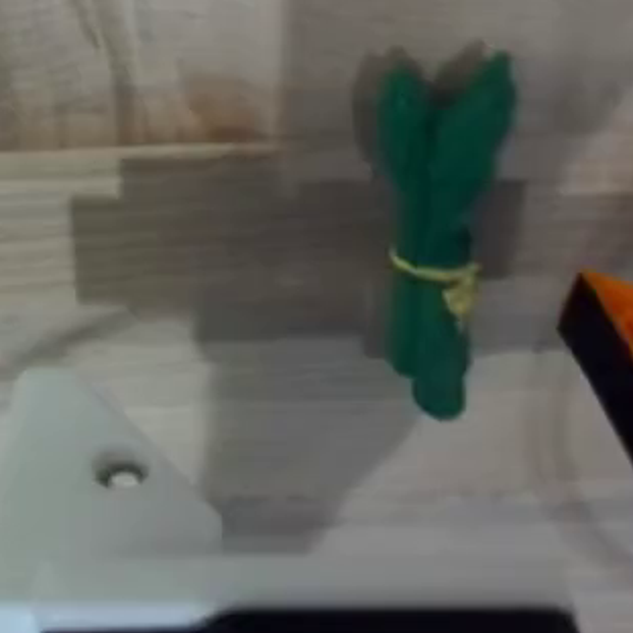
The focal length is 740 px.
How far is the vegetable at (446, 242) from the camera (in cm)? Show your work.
Physical span: about 9.8 cm
Opposite edges: (446, 94), (446, 418)
Span in pixels = 418 - 94 = 324 px
Distance = focal length * physical span / span in pixels = 740 * 9.8 / 324 = 22.4 cm
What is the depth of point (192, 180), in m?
0.22
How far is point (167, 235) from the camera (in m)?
0.23
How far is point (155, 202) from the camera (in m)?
0.22
